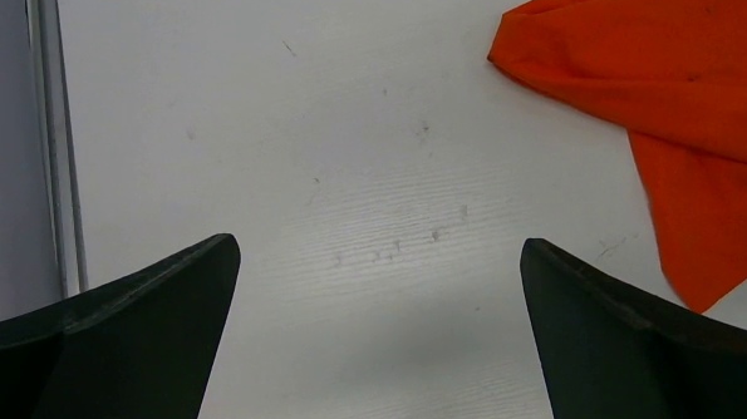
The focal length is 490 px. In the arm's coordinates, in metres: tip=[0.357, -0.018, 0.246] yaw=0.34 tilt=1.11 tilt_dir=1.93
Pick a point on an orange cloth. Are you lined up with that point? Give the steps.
Orange cloth: at (687, 60)
Spot straight below the gripper: (401, 282)
Offset right in the picture ≈ 0.211 m
Offset up in the picture ≈ 0.156 m
Picture right, in the arm's axes = (cos(yaw), sin(yaw)) = (cos(0.34), sin(0.34)) = (0.943, 0.333)
Picture up, in the arm's axes = (-sin(yaw), cos(yaw)) = (-0.333, 0.943)
Move = offset right × picture right + offset up × picture up = 0.211 × (0.943, 0.333) + 0.156 × (-0.333, 0.943) = (0.147, 0.217) m
New position = tip + move = (0.357, -0.018) + (0.147, 0.217) = (0.504, 0.199) m
Length of the move = √(0.147² + 0.217²) = 0.262 m
Lined up (within 0.02 m)? 0.262 ≥ 0.02, so no
